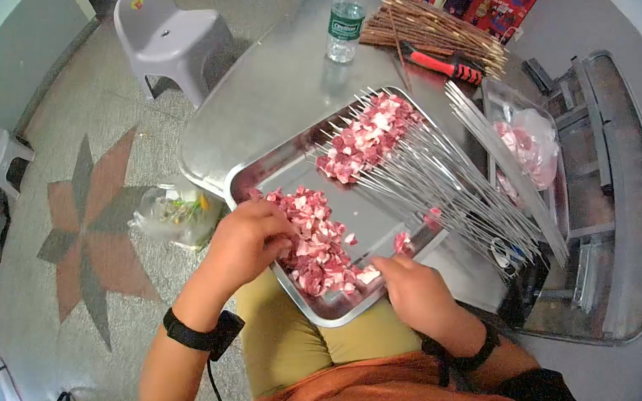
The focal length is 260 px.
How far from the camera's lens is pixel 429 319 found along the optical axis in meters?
0.244

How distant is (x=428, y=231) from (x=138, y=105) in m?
1.381

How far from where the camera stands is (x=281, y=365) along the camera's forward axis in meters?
0.398

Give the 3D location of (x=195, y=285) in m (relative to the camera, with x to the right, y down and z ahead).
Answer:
(-0.132, 0.090, 0.236)

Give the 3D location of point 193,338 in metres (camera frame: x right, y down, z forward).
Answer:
(-0.137, 0.149, 0.223)

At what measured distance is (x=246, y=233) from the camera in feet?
0.840

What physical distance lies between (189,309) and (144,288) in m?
0.839

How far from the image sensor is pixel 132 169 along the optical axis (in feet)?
3.012

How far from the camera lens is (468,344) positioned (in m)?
0.236

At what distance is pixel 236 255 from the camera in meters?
0.246

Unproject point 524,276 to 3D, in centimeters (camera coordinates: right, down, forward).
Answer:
(39.2, 14.7, 36.4)

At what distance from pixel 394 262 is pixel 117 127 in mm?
1391

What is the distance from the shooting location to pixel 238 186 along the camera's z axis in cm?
39.8

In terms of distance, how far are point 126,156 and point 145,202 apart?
1.374 ft

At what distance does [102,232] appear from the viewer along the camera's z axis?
2.644 ft

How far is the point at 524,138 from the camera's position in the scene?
364 millimetres
